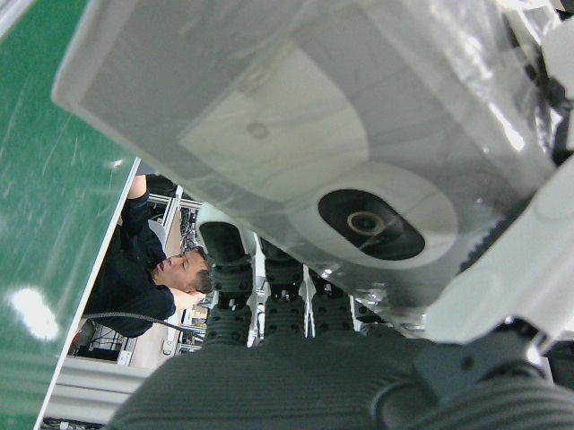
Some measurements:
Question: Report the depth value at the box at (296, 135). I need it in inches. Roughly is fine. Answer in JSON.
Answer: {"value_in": 4}

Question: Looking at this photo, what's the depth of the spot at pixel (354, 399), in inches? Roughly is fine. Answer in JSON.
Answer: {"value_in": 4}

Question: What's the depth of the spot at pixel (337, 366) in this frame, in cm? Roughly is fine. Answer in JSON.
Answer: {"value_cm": 11}

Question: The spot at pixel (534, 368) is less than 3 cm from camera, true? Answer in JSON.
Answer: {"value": false}

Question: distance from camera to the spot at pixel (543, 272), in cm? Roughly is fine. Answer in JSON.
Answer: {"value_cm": 8}

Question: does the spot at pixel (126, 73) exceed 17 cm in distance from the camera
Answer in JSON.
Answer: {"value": false}

